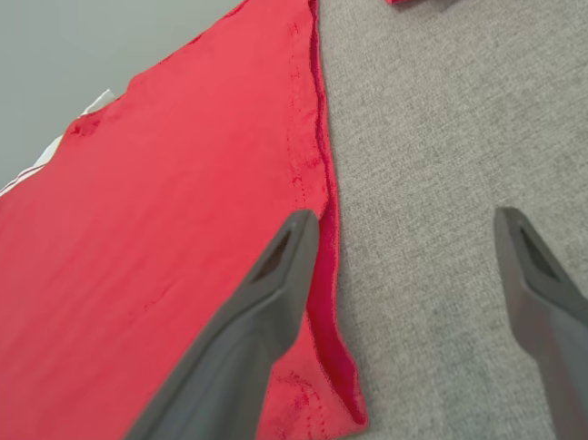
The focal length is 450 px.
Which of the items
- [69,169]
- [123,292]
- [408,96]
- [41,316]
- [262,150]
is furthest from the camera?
[69,169]

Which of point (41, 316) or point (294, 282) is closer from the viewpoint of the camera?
point (294, 282)

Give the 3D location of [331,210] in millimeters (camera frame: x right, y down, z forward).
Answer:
(14, -4, 164)

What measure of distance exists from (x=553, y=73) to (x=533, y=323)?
0.094 meters

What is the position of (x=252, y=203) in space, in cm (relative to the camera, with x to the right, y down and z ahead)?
(-1.7, -0.7, 19.7)

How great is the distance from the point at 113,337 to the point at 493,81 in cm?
19.5

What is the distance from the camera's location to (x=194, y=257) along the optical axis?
0.209 meters

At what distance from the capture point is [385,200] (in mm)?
152

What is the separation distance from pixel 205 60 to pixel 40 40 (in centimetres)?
54.5

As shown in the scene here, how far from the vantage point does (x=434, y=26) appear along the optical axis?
0.575 ft

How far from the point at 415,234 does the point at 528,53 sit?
0.075 metres

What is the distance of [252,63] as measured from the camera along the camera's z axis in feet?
0.867

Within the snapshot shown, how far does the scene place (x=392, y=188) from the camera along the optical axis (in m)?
0.153

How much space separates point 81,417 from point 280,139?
5.64 inches

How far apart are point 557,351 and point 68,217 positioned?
0.323 m

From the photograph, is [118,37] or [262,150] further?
[118,37]

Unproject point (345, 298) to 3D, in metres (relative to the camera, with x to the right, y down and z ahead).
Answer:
(0.017, 0.026, 0.147)

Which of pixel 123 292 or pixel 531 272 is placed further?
pixel 123 292

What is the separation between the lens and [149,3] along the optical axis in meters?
0.688

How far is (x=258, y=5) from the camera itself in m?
0.308

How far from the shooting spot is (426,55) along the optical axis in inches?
6.69

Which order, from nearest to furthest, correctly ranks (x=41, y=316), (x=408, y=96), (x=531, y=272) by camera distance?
1. (x=531, y=272)
2. (x=408, y=96)
3. (x=41, y=316)

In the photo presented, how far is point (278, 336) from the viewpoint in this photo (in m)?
0.087
